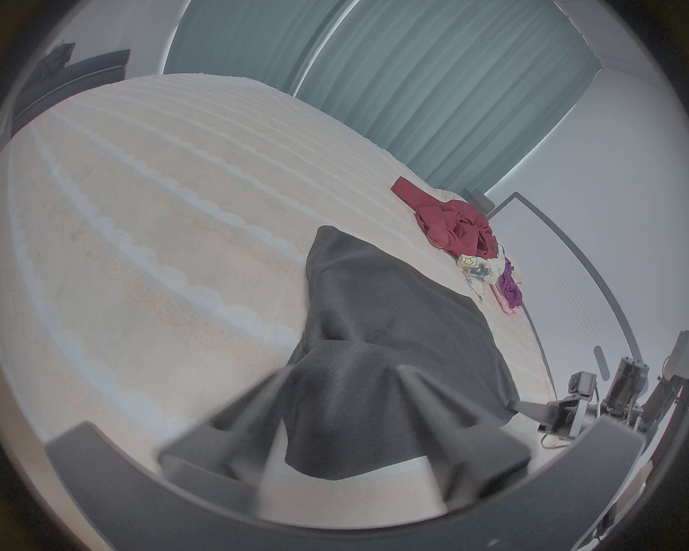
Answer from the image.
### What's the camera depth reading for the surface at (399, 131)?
116.5cm

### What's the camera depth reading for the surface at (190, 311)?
9.5cm

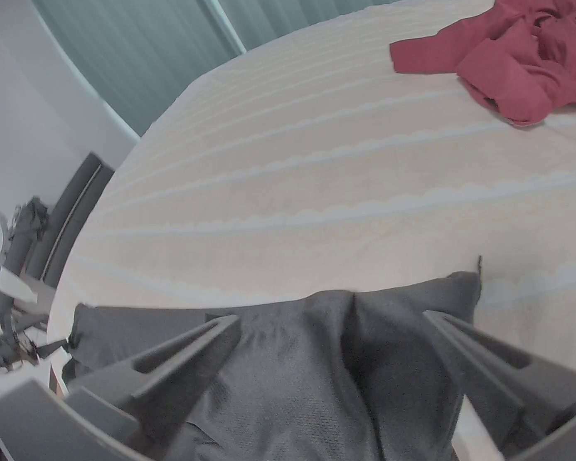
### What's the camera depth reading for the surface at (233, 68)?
73.9cm

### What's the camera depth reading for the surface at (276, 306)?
16.1cm

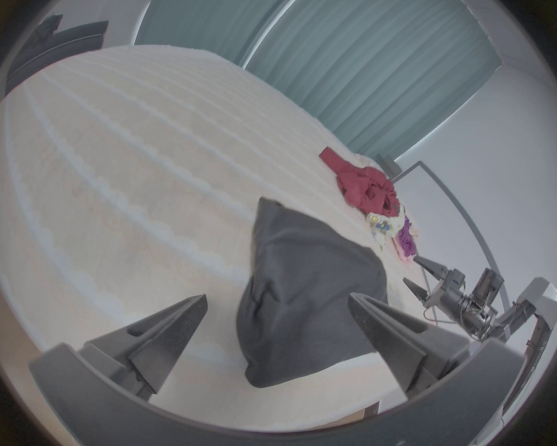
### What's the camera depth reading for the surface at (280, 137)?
39.3cm

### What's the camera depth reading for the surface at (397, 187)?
120.5cm

